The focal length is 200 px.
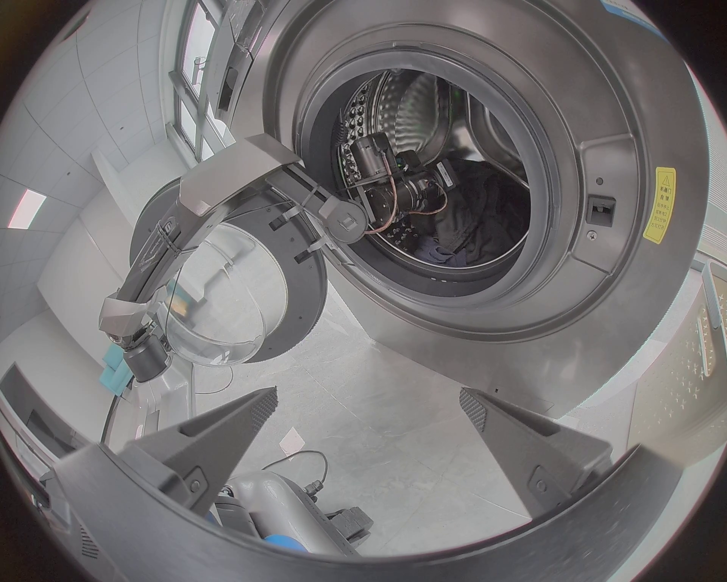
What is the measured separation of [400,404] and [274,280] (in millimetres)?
443

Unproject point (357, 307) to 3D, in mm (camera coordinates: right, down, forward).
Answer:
(-18, 46, 522)

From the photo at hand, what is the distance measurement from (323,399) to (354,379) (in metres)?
0.124

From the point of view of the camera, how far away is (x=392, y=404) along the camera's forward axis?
1.606 ft

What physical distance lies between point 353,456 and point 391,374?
0.257 m

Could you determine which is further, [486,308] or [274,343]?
[274,343]

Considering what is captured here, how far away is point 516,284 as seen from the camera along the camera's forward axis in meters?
0.170

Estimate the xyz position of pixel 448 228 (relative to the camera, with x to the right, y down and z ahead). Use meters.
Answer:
(0.156, -0.116, 0.343)

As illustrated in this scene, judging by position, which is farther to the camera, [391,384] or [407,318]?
[391,384]

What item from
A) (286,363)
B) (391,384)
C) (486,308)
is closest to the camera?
(486,308)

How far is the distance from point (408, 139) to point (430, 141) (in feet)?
0.213

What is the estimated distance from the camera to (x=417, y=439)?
39.7cm

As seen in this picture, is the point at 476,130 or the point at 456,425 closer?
the point at 476,130

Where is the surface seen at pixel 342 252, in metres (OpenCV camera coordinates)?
(-0.043, -0.073, 0.379)

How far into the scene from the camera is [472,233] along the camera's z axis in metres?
0.314

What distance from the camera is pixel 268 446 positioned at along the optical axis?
1.713 feet

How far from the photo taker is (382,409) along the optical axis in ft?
1.616

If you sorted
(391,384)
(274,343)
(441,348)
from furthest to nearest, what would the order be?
(391,384) > (274,343) > (441,348)

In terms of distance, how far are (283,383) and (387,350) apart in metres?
0.443

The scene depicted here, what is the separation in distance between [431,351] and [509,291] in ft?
0.898

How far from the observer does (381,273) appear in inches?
13.59

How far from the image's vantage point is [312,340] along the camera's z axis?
82.1cm

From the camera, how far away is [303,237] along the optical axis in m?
0.335
